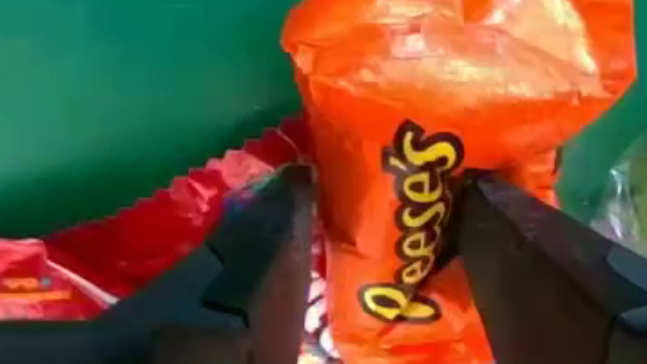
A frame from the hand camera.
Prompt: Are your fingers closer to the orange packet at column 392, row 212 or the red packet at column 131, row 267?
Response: The orange packet.

